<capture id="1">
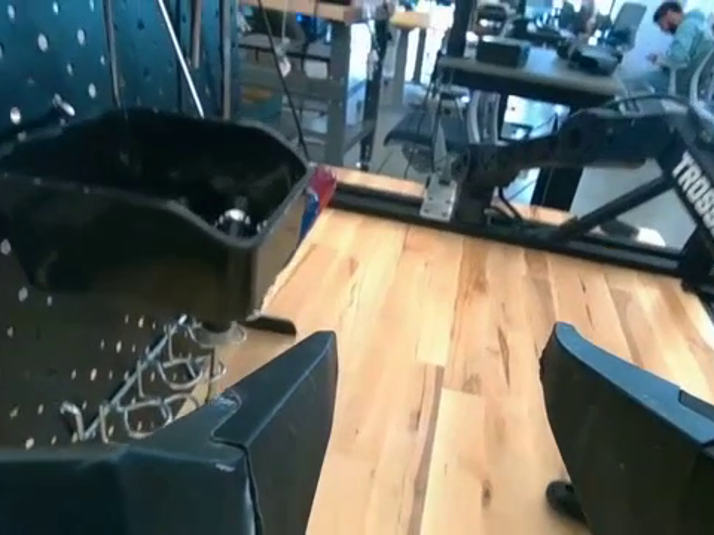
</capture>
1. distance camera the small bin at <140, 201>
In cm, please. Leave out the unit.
18.6
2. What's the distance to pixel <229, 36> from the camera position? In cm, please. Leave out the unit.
37.7
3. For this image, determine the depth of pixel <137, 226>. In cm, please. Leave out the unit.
19.3
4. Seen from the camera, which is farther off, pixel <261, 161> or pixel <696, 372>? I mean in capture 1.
pixel <696, 372>
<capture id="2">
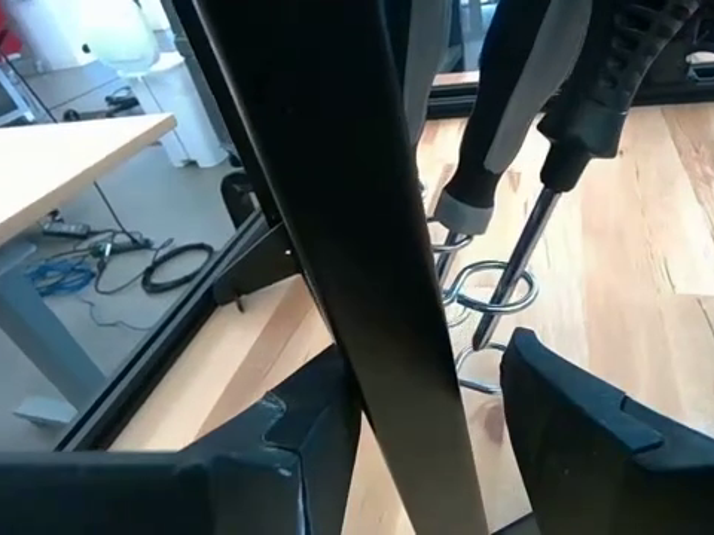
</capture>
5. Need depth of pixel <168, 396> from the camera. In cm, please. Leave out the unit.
32.6
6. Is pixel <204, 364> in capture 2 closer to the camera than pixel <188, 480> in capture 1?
no
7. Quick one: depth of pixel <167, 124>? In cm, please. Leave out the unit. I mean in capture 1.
26.4
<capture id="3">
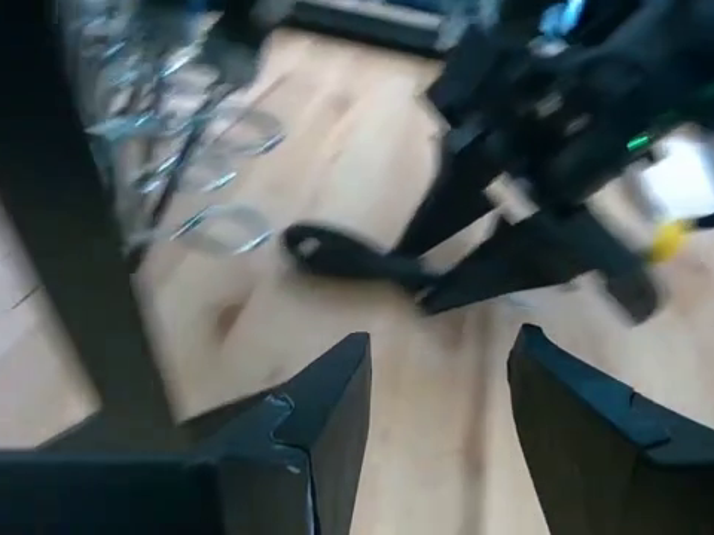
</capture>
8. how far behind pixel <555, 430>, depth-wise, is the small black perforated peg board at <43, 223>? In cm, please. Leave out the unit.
3.3
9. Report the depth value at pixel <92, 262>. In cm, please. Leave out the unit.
11.9
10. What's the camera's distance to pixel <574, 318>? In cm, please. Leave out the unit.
28.2
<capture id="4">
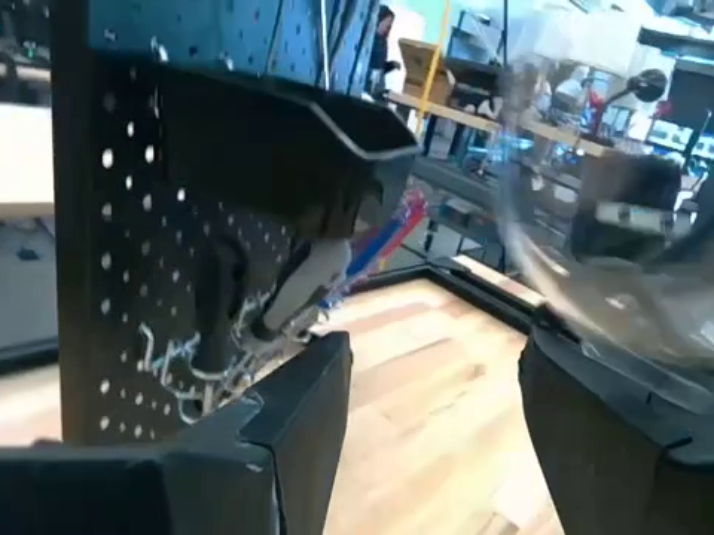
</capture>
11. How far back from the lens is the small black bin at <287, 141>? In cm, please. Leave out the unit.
20.1
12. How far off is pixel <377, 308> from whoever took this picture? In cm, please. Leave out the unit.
69.3
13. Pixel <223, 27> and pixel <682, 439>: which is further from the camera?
pixel <223, 27>
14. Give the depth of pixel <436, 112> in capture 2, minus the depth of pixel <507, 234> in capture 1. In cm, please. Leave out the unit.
-15.9
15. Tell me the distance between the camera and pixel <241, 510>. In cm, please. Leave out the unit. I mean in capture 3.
4.1
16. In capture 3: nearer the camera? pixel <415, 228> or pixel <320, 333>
pixel <320, 333>
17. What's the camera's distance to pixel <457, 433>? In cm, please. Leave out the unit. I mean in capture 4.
47.7
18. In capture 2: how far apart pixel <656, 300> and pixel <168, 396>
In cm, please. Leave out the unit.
32.2
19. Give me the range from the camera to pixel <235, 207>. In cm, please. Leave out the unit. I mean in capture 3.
32.1
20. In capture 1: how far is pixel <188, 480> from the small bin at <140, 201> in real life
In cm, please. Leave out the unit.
16.0
